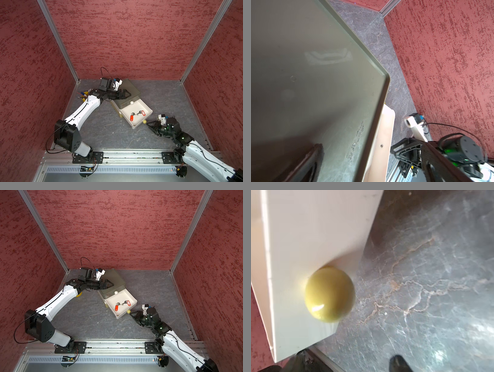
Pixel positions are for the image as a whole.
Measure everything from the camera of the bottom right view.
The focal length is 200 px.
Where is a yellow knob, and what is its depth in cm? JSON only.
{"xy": [329, 293], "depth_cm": 10.2}
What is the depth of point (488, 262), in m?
0.126
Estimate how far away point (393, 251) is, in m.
0.201
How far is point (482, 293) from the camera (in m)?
0.133
